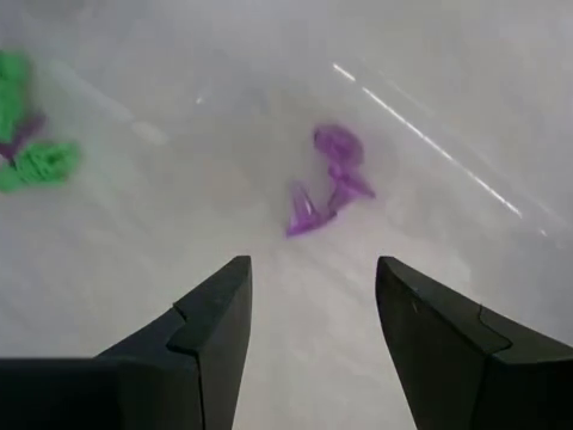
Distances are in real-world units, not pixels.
Query: need distance pixel (331, 319) to pixel (17, 186)
Use a full sentence.
Result: A straight line from pixel (331, 319) to pixel (17, 186) would be 0.151 m long.
Query: Estimate how far pixel (417, 265) lies from pixel (106, 319) in the physical scene. Tell me briefly.
Result: Straight-line distance, pixel (106, 319) to pixel (417, 265): 0.149 m.
Query: Give me the range from the camera to pixel (331, 319). Use a full sentence.
Result: Pixel (331, 319) lies at roughly 0.189 m from the camera.
Query: Let me know whether pixel (48, 290) is farther from the camera than 0.3 m. Return a boolean.
Result: False
